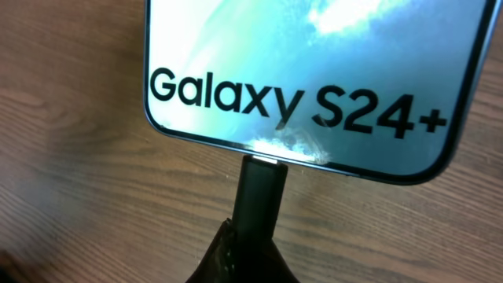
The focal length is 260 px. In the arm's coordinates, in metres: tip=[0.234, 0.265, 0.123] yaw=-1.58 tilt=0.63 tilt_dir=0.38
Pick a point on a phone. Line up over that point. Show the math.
Phone: at (325, 85)
Going straight down, the gripper lands at: (289, 203)
Offset right in the image ≈ 0.029 m
Offset up in the image ≈ 0.040 m
Image right, in the arm's axes = (cos(yaw), sin(yaw)) = (cos(-1.58), sin(-1.58)) = (-0.009, -1.000)
Image up, in the arm's axes = (-sin(yaw), cos(yaw)) = (1.000, -0.009)
Move = offset right · image right + offset up · image up = 0.029 · (-0.009, -1.000) + 0.040 · (1.000, -0.009) = (0.040, -0.029) m
Target = tip + move = (0.234, 0.265) + (0.040, -0.029) = (0.274, 0.236) m
Distance to move = √(0.040² + (-0.029)²) = 0.049 m
Lined up to begin with (within 0.02 m)? 0.049 ≥ 0.02, so no
